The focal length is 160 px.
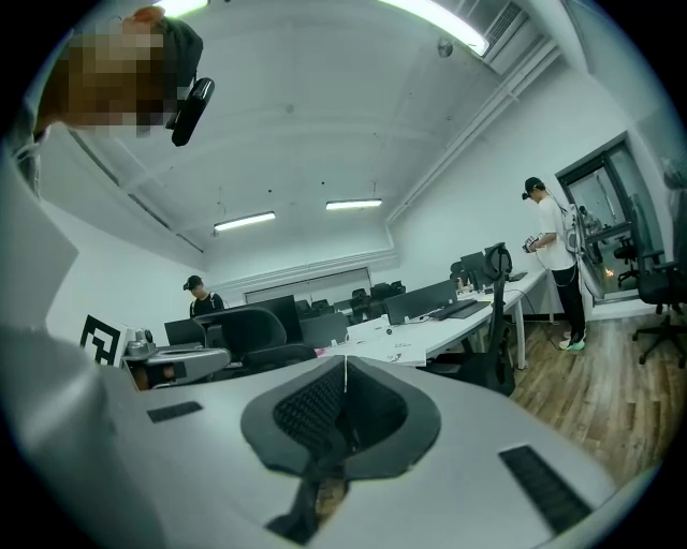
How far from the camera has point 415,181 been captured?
3.25 metres

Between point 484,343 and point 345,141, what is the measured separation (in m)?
3.38

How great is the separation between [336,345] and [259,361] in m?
0.81

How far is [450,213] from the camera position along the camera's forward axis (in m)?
2.65

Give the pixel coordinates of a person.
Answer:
(553, 257)

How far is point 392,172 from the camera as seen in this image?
2999 mm

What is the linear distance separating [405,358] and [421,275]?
3544 mm

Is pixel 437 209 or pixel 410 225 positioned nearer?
pixel 437 209

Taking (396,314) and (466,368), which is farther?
(396,314)

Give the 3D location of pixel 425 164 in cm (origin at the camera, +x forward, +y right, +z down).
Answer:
(283.1, 164.9, -233.5)

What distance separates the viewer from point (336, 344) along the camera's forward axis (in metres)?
1.19

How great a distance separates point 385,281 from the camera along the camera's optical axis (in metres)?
4.62

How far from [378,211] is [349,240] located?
48.56 inches

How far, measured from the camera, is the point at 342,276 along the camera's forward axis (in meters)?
4.59

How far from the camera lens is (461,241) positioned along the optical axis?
2.57 meters

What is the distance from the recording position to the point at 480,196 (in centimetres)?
198.7

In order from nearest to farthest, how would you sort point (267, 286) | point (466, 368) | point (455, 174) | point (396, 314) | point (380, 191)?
point (466, 368) → point (396, 314) → point (455, 174) → point (380, 191) → point (267, 286)

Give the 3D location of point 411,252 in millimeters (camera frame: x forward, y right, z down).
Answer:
(4029, 1678, -608)
